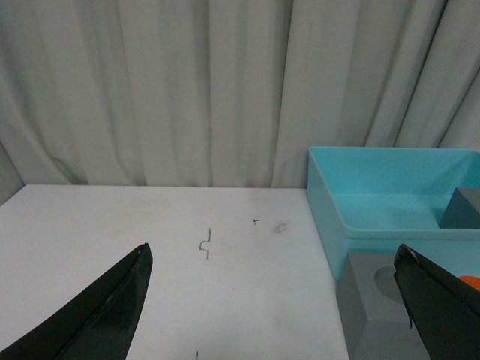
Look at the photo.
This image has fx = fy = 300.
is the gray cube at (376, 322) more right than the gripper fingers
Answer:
Yes
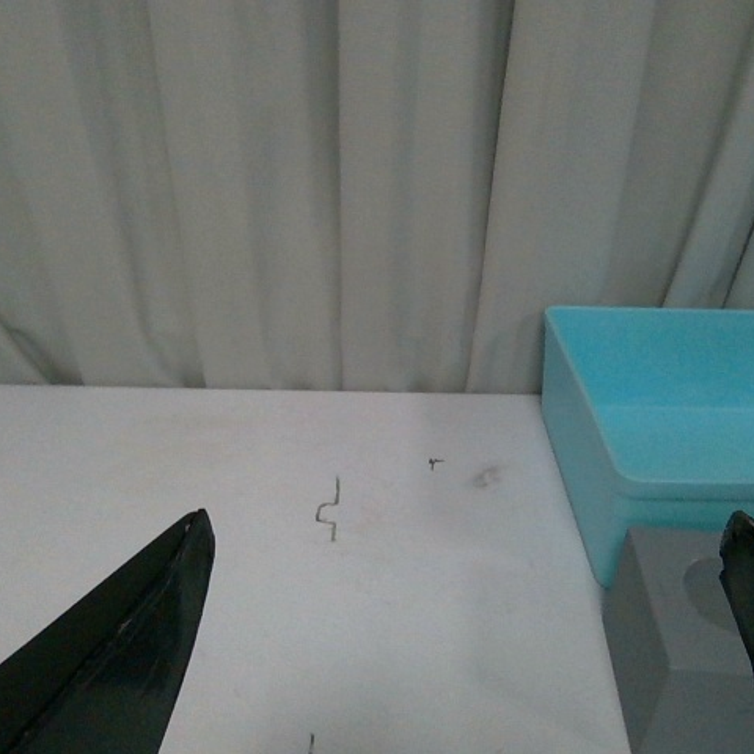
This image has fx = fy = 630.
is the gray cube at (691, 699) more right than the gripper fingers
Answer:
Yes
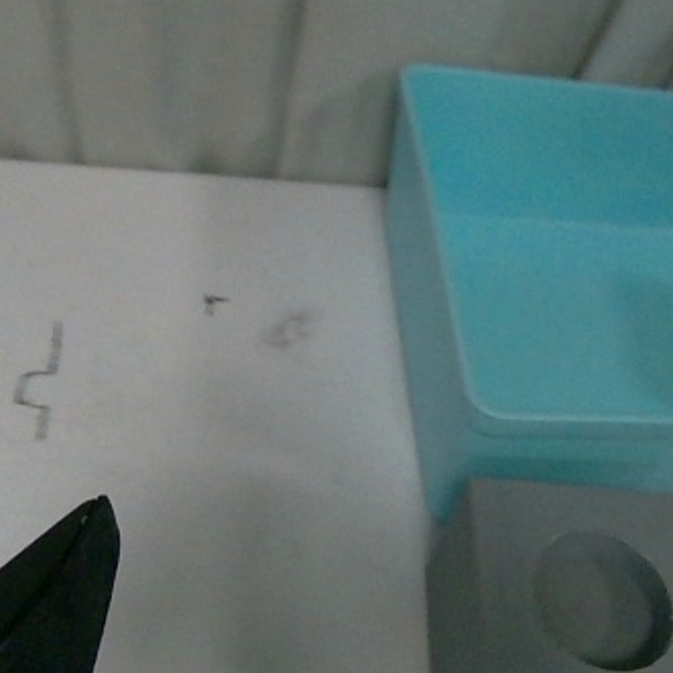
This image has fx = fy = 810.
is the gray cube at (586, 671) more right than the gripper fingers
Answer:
Yes
